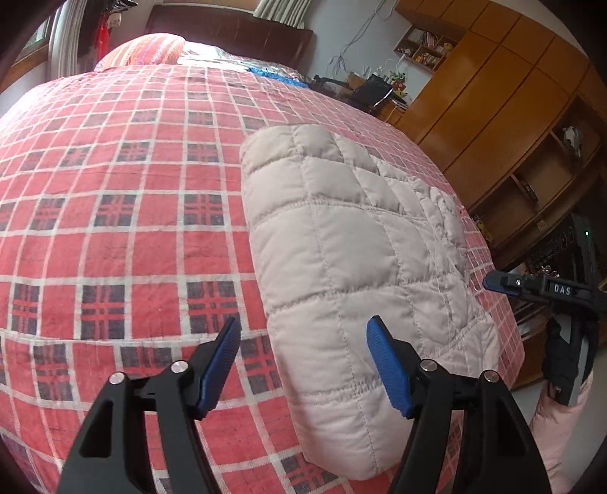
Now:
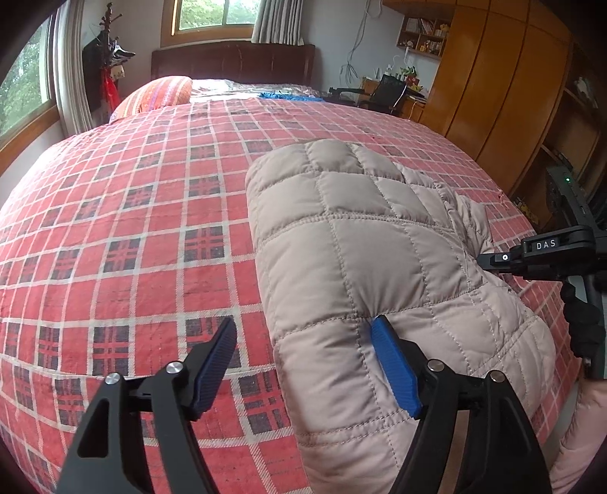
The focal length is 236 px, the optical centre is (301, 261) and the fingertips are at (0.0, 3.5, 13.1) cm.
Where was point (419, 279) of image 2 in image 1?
[393, 261]
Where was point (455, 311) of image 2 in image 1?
[425, 294]
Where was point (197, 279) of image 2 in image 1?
[197, 243]
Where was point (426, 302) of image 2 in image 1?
[401, 281]
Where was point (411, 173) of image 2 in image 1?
[386, 167]
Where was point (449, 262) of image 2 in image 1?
[419, 248]
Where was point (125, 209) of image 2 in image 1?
[118, 162]
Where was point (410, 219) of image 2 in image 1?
[384, 208]
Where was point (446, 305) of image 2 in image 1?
[418, 287]
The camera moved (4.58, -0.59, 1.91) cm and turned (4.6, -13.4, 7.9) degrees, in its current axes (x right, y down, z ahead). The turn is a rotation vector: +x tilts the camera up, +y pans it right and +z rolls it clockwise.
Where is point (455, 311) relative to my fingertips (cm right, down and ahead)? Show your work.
Same point in image 1: (425, 294)
Lens distortion: too large to triangulate
Depth by eye ≈ 14.7 cm
Right of the camera ≈ 11.5 cm
Down from the camera ≈ 3.8 cm
From the fingertips = (right, down, depth) − fingertips = (11.5, 3.8, 14.7) − (0.0, 3.5, 13.1) = (11.5, 0.3, 1.6) cm
Is that point where the fingertips would close? no
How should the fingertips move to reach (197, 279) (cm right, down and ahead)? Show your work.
Same point in image 1: (197, 243)
Lens distortion: small
Without the rotation = (197, 243) rotated by (-4.6, 13.4, -7.9) degrees = (258, 272)
Parallax in x = 258 − 197 = 61 px
Pixels from centre = 258 − 301 = -43 px
Depth = (focal length × move right − pixels from centre × move ahead) / parallax = (236 × 4.58 − (-43) × 1.91) / 61 = (1080.88 − (-82.13)) / 61 = 1163.01 / 61 = 19.1 cm
Right of the camera ≈ -9.0 cm
Down from the camera ≈ 1.6 cm
From the fingertips = (right, down, depth) − fingertips = (-9.0, 1.6, 19.1) − (0.0, 3.5, 13.1) = (-9.0, -1.9, 6.0) cm
Is that point where the fingertips would close? no
